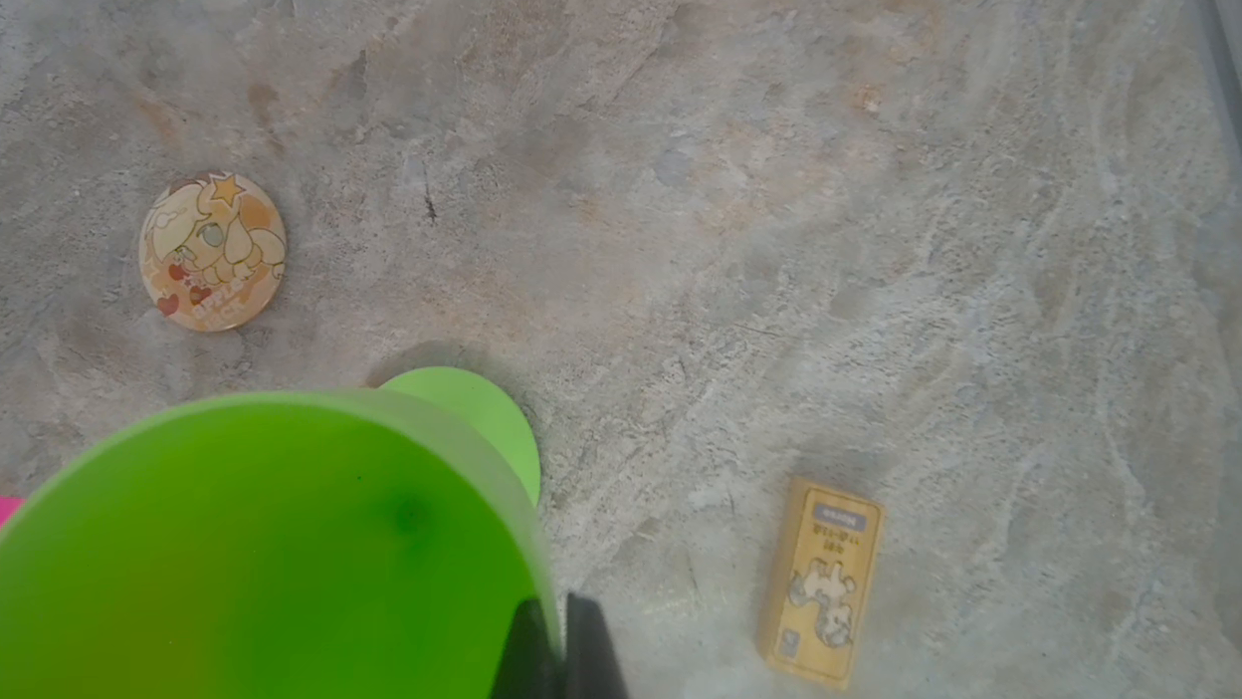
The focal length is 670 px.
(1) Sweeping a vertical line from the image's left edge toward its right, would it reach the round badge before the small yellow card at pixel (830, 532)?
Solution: yes
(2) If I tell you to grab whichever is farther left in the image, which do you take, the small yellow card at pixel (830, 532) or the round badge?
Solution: the round badge
